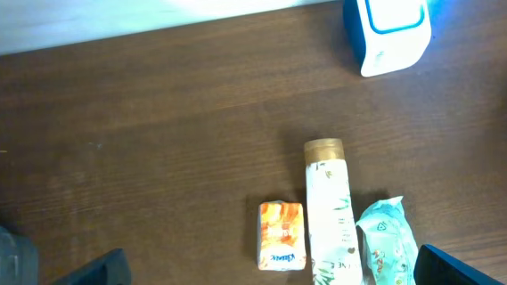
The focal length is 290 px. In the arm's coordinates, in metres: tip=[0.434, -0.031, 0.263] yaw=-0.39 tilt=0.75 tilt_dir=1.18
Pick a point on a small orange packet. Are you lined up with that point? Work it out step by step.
Small orange packet: pixel (282, 255)
Spot straight below the gripper: (273, 251)
Gap right in the picture: about 0.010 m
Gap up in the picture: about -0.004 m
Picture right, in the arm's axes = (cos(yaw), sin(yaw)) = (cos(-0.39), sin(-0.39)) = (0.925, -0.380)
Picture up, in the arm's axes = (-sin(yaw), cos(yaw)) = (0.380, 0.925)
Move = gap right * picture right + gap up * picture up = 0.010 * (0.925, -0.380) + (-0.004) * (0.380, 0.925) = (0.008, -0.007) m
Goal = tip + move = (0.434, -0.031) + (0.008, -0.007) = (0.442, -0.038) m
Distance to move = sqrt(0.008^2 + (-0.007)^2) = 0.011 m
Lined up (within 0.02 m)? 0.011 < 0.02, so yes
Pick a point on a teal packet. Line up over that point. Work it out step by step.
Teal packet: pixel (389, 248)
Spot straight below the gripper: (273, 251)
Gap right in the picture: about 0.126 m
Gap up in the picture: about 0.003 m
Picture right, in the arm's axes = (cos(yaw), sin(yaw)) = (cos(-0.39), sin(-0.39)) = (0.925, -0.380)
Picture up, in the arm's axes = (-sin(yaw), cos(yaw)) = (0.380, 0.925)
Move = gap right * picture right + gap up * picture up = 0.126 * (0.925, -0.380) + 0.003 * (0.380, 0.925) = (0.118, -0.045) m
Goal = tip + move = (0.434, -0.031) + (0.118, -0.045) = (0.552, -0.076) m
Distance to move = sqrt(0.118^2 + (-0.045)^2) = 0.126 m
Already lined up (within 0.02 m)? 0.126 >= 0.02, so no
